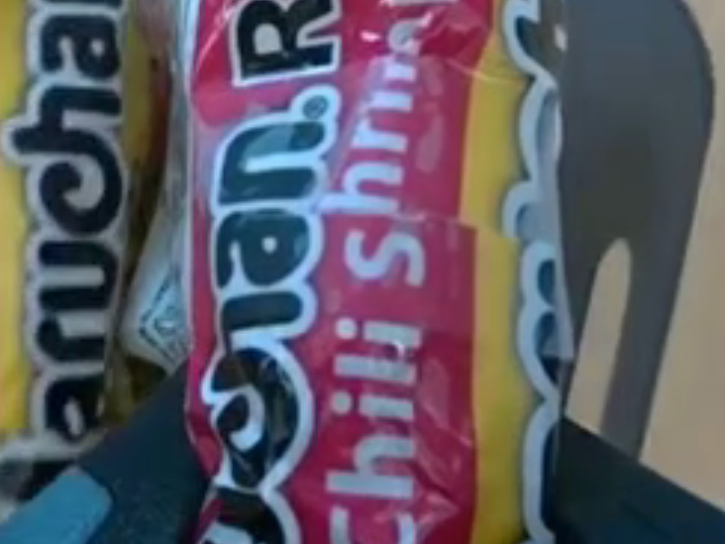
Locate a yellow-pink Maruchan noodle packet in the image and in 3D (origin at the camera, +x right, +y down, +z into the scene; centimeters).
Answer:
[358, 114], at (-0.1, -1.2, 7.3)

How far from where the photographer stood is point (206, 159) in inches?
2.92

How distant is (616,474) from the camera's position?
77 millimetres

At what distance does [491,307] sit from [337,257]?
0.01m

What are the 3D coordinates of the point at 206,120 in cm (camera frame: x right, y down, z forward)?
(-1.2, -1.2, 7.5)

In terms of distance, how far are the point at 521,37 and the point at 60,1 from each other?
0.205 ft

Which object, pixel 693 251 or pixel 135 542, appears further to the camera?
pixel 693 251

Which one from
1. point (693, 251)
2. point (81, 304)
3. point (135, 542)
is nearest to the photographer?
point (135, 542)

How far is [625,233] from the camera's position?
22.5 centimetres

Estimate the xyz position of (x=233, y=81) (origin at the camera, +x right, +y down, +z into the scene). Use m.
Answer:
(-0.010, -0.015, 0.074)

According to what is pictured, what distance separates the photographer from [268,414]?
6.9 centimetres

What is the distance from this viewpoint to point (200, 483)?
0.238 feet

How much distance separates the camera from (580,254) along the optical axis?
0.23 m

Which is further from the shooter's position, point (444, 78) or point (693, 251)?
point (693, 251)

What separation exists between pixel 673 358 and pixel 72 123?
0.16 meters

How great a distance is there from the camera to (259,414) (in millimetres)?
69

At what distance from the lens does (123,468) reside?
0.07 meters
